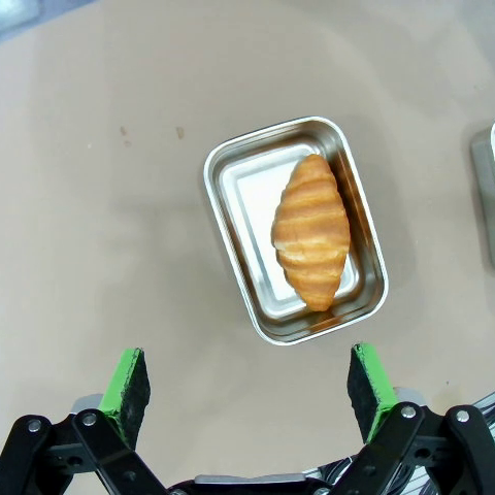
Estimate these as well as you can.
Is the breadth of the bread at (310, 232) smaller than 3.6 centimetres? Answer yes or no.
No
The bread at (310, 232), length end to end?
12.5 centimetres
